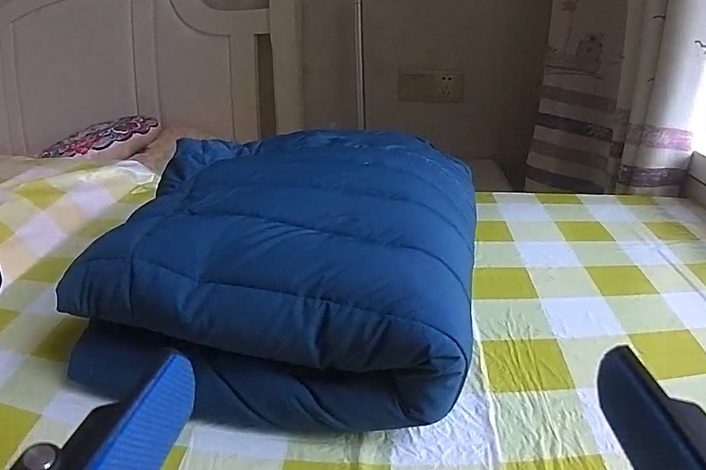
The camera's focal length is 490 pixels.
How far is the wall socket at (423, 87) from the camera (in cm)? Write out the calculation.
Real size ≈ 17.1 cm
Edge pixels: (397, 87), (463, 87)
Apparent size = 463 - 397 = 66 px
Depth = focal length × real size / apparent size = 490 × 17.1 / 66 = 127.0 cm
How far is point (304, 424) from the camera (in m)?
0.237
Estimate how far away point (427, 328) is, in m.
0.216
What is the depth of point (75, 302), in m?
0.238
